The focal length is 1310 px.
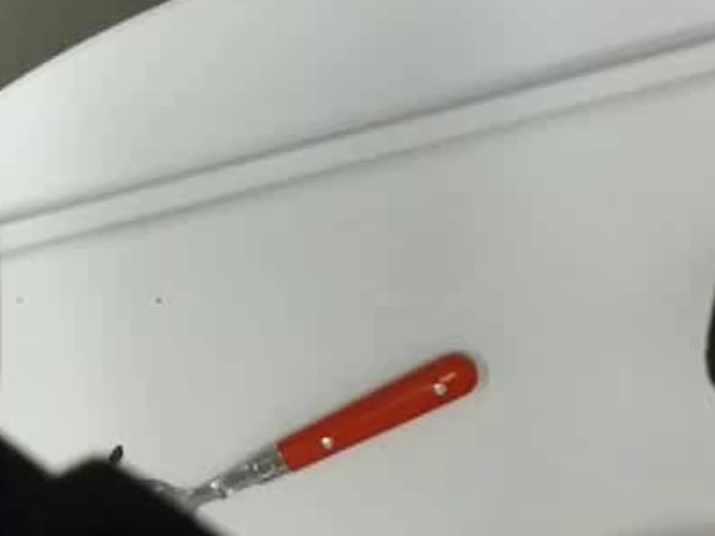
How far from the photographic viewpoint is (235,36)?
1.685 feet

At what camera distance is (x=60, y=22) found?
4.561 feet

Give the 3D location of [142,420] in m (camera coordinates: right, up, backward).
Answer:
(-0.090, -0.064, -0.552)

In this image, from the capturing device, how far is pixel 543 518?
0.578 metres

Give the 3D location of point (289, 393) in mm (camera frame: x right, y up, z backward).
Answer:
(-29, -51, -554)

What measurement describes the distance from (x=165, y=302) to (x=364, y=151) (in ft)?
0.336

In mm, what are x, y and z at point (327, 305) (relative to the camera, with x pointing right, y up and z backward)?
(-13, -15, -546)

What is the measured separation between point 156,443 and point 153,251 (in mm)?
83

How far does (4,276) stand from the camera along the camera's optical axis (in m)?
0.530

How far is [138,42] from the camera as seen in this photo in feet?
1.678

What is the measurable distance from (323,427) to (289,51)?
0.509 ft

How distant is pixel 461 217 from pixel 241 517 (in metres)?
0.156

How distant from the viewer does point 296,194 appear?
0.531 meters

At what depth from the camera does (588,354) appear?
22.09 inches

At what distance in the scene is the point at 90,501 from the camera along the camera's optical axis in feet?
0.310

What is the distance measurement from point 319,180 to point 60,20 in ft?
3.089

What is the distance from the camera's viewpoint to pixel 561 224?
1.790ft

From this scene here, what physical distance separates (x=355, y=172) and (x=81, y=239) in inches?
4.47
